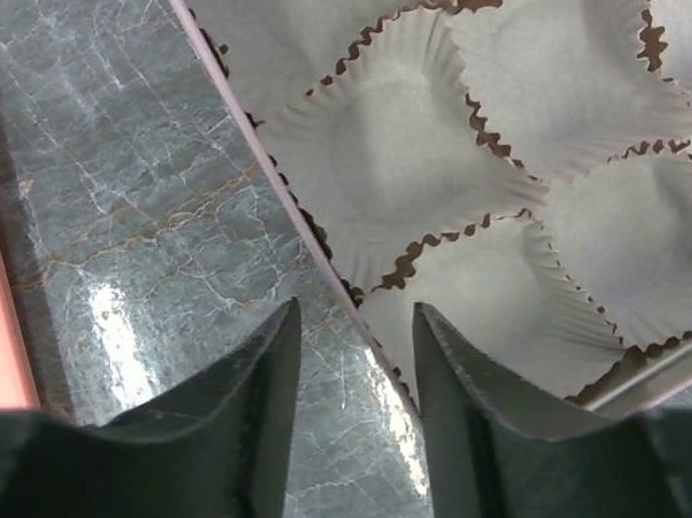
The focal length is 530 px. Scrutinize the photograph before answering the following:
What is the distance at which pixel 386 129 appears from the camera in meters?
0.177

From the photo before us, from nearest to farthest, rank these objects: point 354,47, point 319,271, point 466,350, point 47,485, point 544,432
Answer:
point 47,485 → point 544,432 → point 466,350 → point 354,47 → point 319,271

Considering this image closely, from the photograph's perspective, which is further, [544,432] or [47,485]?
[544,432]

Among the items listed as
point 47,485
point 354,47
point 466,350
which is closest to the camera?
point 47,485

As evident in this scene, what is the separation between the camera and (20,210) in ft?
0.569

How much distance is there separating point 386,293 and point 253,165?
63 millimetres

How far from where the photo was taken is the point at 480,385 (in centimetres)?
8.8

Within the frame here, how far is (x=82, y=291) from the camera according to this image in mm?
180

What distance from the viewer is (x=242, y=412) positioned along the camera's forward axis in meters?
0.080

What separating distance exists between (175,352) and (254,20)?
0.380 feet

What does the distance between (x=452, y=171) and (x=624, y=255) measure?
74 millimetres

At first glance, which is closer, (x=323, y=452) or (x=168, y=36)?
(x=168, y=36)

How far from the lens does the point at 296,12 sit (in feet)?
0.556

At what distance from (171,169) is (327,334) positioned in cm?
7.8

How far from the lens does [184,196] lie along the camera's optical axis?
0.583ft

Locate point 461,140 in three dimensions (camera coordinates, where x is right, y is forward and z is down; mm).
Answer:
(40, 179, -41)

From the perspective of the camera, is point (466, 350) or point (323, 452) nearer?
point (466, 350)

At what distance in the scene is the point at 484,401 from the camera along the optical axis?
8.0 centimetres

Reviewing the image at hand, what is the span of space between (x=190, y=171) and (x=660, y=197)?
16.9 centimetres

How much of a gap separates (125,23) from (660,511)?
186 mm

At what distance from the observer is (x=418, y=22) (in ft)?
0.523

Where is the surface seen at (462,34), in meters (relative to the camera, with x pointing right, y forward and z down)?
(0.038, 0.168, -0.074)

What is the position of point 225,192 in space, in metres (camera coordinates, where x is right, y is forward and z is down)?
(-0.041, 0.179, -0.023)
